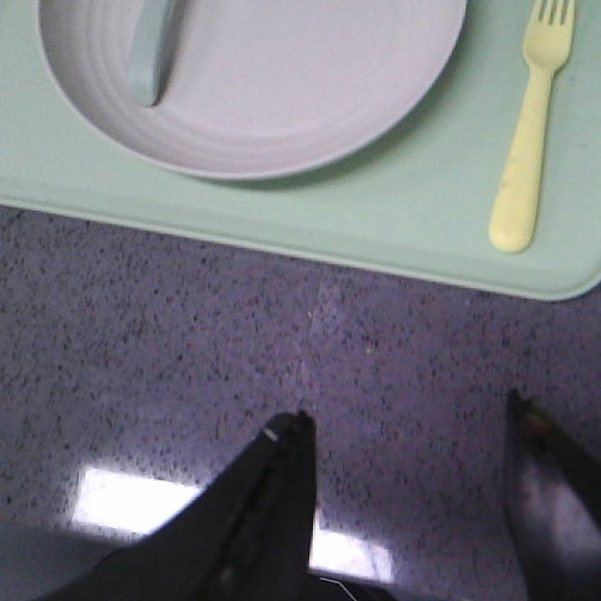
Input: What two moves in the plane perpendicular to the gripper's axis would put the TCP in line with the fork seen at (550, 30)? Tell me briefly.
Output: It's 0.081 meters to the right and 0.082 meters up.
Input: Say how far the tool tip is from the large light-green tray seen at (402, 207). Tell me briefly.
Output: 0.217 meters, roughly.
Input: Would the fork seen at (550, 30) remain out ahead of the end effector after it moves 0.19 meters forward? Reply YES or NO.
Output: YES
